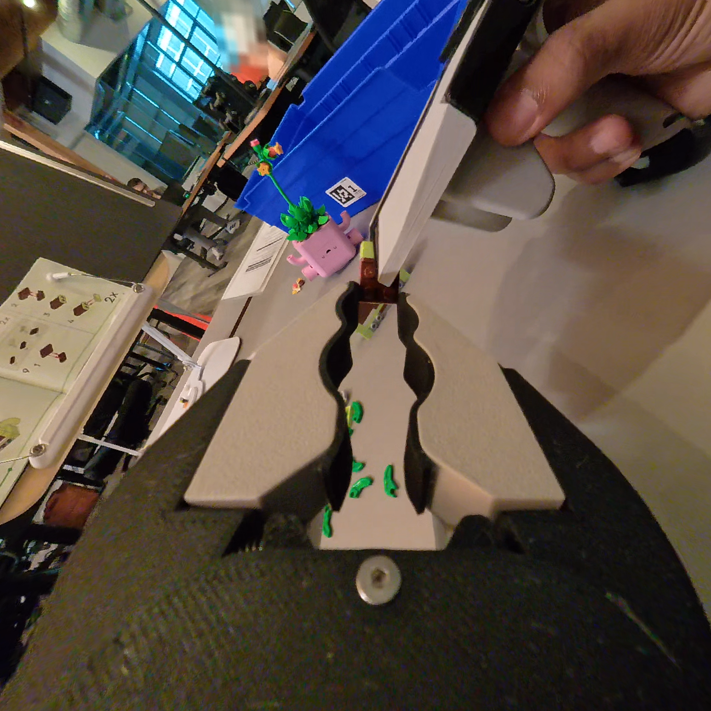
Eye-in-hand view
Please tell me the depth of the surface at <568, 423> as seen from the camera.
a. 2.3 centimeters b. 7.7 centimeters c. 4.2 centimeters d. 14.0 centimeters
b
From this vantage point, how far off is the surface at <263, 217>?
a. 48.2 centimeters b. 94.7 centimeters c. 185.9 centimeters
a
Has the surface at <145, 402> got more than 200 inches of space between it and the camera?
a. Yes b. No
b
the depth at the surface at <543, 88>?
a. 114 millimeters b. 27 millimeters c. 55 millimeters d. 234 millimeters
a
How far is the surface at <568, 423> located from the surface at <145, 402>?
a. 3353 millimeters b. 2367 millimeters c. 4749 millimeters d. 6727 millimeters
b
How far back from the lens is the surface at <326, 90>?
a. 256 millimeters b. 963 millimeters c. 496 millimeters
c
